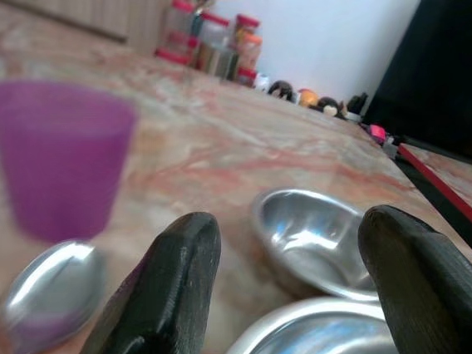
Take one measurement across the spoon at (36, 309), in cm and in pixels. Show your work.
Real size ≈ 3.5 cm
Endpoints: (13, 282), (62, 341)
Size in pixels = √((62 - 13)² + (341 - 282)²) = 77 px
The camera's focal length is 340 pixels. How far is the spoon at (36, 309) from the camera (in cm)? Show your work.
Distance = focal length · real size / size in pixels = 340 · 3.5 / 77 = 15.5 cm
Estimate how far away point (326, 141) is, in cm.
61.3
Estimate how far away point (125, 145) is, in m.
0.196
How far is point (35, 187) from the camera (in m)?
0.179
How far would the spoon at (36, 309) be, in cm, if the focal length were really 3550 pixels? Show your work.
Distance = focal length · real size / size in pixels = 3550 · 3.5 / 77 = 161.4 cm
